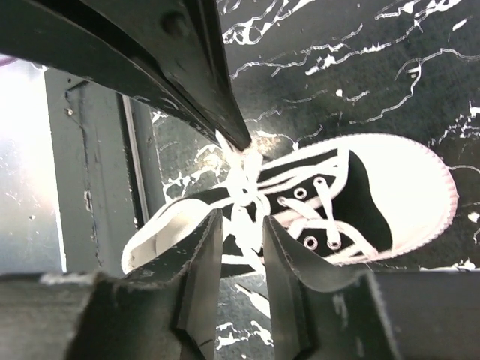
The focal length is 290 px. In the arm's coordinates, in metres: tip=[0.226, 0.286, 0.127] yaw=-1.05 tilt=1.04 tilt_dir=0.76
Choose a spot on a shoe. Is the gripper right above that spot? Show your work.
Shoe: at (362, 198)
Where the gripper would land: (292, 220)
Offset right in the picture: about 0.058 m
Offset up in the picture: about 0.015 m
Picture right, in the arm's axes = (cos(yaw), sin(yaw)) = (cos(-1.05), sin(-1.05)) = (0.498, -0.867)
Picture up, in the arm's axes = (-sin(yaw), cos(yaw)) = (0.867, 0.498)
Move = offset right * picture right + offset up * picture up = 0.058 * (0.498, -0.867) + 0.015 * (0.867, 0.498) = (0.042, -0.043) m
Goal = tip + move = (0.226, 0.286) + (0.042, -0.043) = (0.268, 0.243) m
Length of the move = sqrt(0.042^2 + (-0.043)^2) = 0.060 m
Lined up (within 0.02 m)? 0.060 >= 0.02, so no
